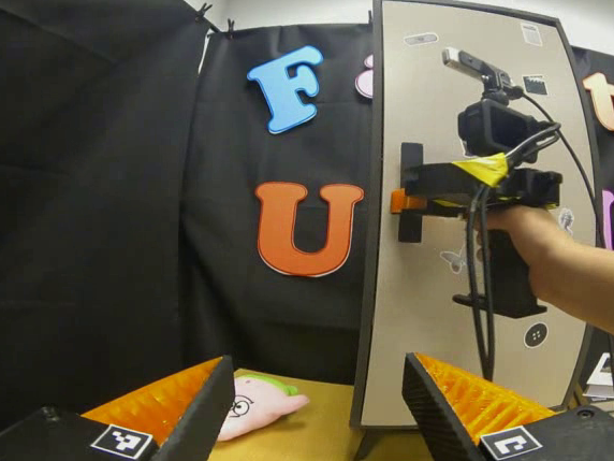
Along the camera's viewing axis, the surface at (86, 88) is 0.68 m out.
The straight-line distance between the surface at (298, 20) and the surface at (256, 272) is 1.43 m.
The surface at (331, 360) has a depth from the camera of 0.90 m.
